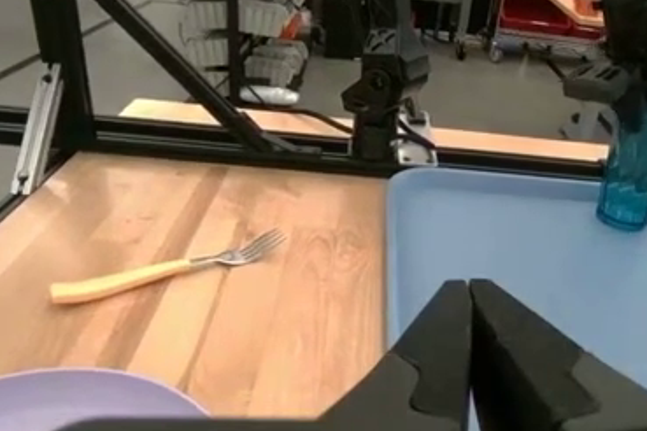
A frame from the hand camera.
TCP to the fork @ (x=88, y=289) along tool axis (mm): 298
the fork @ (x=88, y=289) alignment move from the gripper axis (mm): 261 left and 163 down
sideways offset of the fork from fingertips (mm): 261 left
